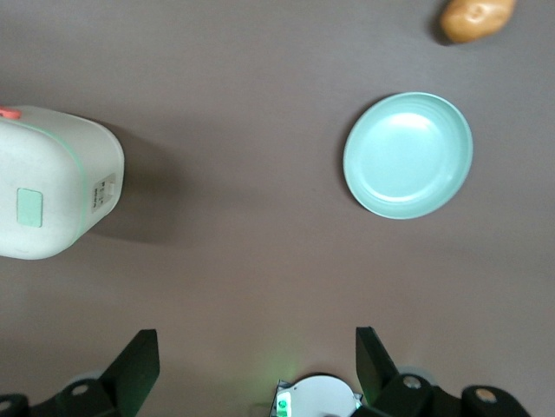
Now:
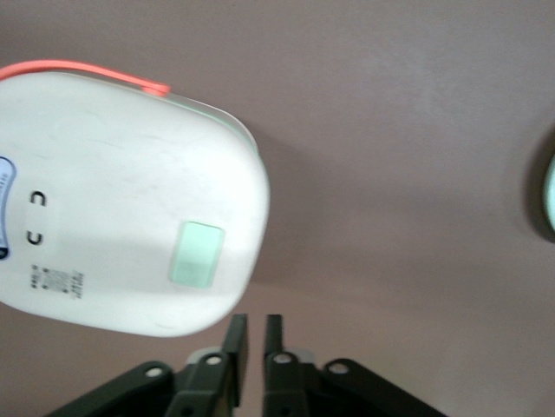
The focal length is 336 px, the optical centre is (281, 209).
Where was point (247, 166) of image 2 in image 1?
[52, 156]
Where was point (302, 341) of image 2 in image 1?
[185, 287]
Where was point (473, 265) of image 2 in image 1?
[307, 227]
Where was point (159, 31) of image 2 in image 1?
[46, 69]
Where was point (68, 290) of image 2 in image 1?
out of view
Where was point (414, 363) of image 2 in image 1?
[277, 306]
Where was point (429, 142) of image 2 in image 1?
[250, 134]
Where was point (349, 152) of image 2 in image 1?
[192, 144]
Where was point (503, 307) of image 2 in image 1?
[341, 262]
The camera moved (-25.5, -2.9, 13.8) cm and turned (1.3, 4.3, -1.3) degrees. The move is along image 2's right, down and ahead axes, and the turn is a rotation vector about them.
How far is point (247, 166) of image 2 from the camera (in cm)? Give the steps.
Same point in image 1: (52, 156)
Lens distortion: small
With the camera's turn undone = (52, 156) rotated by (-1.3, -4.3, 1.3) degrees = (15, 155)
Disparity in x = 15 - 247 = -232 px
Pixels from centre = 15 - 281 = -266 px
Depth = (focal length * move right - pixels from centre * move ahead) / disparity = (336 * (-25.5) - (-266) * 13.8) / (-232) = (-8568 - (-3670.8)) / (-232) = -4897.2 / (-232) = 21.1 cm
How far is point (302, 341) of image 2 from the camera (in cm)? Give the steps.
Same point in image 1: (185, 287)
Lens distortion: small
With the camera's turn undone = (185, 287) rotated by (-1.3, -4.3, 1.3) degrees = (155, 295)
Disparity in x = 155 - 302 = -147 px
Pixels from centre = 155 - 281 = -126 px
Depth = (focal length * move right - pixels from centre * move ahead) / disparity = (336 * (-25.5) - (-126) * 13.8) / (-147) = (-8568 - (-1738.8)) / (-147) = -6829.2 / (-147) = 46.5 cm
